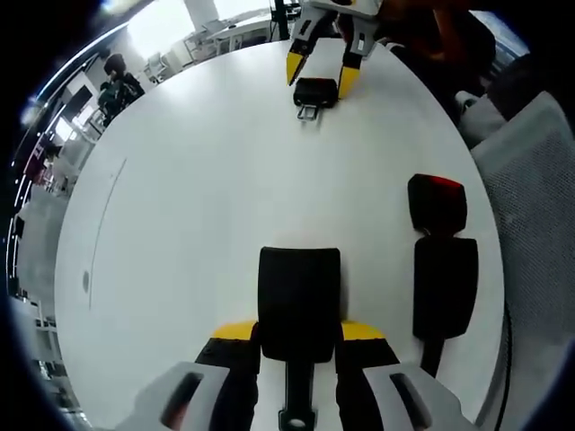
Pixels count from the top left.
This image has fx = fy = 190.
Between point (411, 318) and point (170, 236), the nearer to the camera turns out to be point (411, 318).
Ranking point (143, 191) and point (346, 252) by depth, the farther comes out as point (143, 191).
Seen from the camera, point (267, 122) lies at a depth of 19.9 centimeters.
Straight-line distance, point (411, 318) to point (170, 236): 23.7 centimeters.
The depth of point (350, 277) is 13.6 centimeters.
